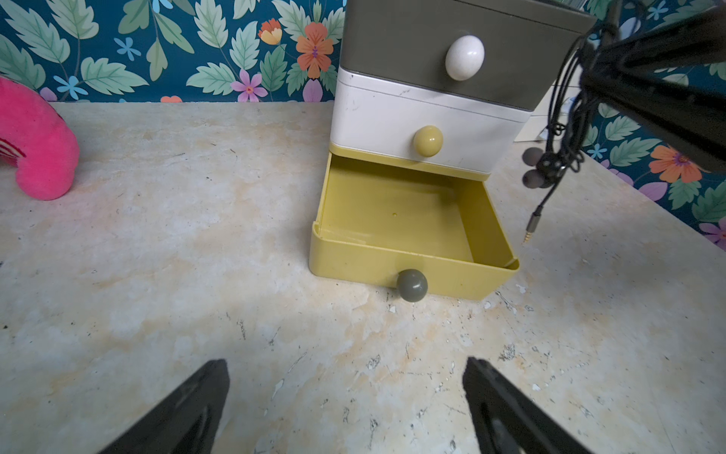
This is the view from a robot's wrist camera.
<question>Suppose someone nudged the yellow knob at column 429, row 137 closer to the gripper. In the camera's view, would it shift left or right?</question>
<answer>Left</answer>
<question>If you crop this photo a little at a time from the top edge, which of the pale knob at column 465, row 55 or the yellow knob at column 429, row 137 gets cut off first?</question>
<answer>The pale knob</answer>
